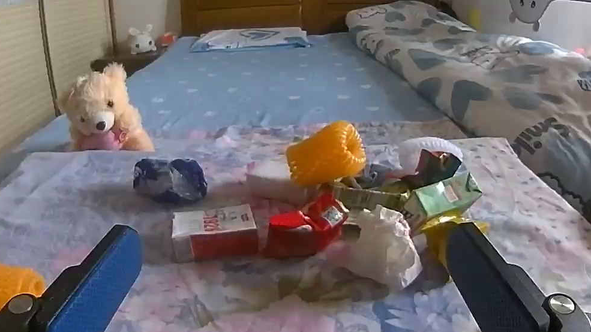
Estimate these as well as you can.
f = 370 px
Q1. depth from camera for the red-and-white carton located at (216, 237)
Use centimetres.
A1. 33.8 cm

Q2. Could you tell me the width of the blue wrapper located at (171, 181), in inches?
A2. 2.2 in

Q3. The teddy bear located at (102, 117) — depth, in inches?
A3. 23.6 in

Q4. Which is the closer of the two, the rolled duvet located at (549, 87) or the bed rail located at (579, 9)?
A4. the rolled duvet

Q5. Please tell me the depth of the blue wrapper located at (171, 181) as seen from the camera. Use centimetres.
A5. 42.5 cm

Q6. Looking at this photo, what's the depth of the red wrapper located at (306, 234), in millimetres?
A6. 321 mm

